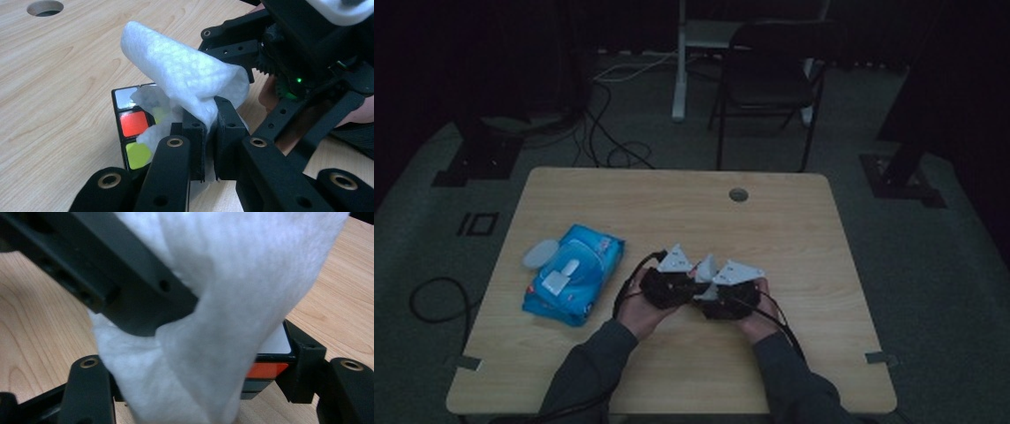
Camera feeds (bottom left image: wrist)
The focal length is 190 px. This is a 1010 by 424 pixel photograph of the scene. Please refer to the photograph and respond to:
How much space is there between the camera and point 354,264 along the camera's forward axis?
23.1 cm

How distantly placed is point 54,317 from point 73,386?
11.9 cm

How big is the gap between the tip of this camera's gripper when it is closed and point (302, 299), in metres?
0.13

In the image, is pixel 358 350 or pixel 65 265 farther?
pixel 358 350

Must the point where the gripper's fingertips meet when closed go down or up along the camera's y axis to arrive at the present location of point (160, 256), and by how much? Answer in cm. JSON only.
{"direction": "up", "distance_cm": 1.8}

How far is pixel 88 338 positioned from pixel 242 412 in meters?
0.12

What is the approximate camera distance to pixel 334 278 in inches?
8.36

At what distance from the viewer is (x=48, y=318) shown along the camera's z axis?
156mm

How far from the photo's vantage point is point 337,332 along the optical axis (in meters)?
0.17

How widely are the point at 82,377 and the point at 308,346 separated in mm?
90

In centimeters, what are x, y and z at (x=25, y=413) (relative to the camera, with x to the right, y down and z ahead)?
(-5.7, 3.4, 6.7)

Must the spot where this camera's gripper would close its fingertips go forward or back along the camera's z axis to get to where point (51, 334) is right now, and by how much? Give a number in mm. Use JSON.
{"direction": "forward", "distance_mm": 35}

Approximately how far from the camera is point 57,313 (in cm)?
16.0

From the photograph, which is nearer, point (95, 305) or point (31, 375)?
point (95, 305)

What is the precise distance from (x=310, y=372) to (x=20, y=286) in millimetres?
231

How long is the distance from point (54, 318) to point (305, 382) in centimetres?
17.8

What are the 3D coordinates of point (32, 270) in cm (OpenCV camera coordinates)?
(-15.3, -4.7, 18.9)

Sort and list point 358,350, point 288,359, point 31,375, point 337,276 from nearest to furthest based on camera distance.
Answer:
point 288,359, point 31,375, point 358,350, point 337,276

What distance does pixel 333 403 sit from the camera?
7.4 cm

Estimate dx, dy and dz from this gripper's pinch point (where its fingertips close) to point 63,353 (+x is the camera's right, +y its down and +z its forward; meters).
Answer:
(-0.098, 0.020, 0.026)

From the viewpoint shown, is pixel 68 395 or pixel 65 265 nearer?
pixel 65 265

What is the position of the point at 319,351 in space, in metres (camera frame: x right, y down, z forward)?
(0.054, 0.014, 0.078)

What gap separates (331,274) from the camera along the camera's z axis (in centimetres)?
21.7

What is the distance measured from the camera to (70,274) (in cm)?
3.3

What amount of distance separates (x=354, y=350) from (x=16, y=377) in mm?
253

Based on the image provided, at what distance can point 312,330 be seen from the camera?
166 millimetres

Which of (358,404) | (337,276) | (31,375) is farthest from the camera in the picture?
(337,276)
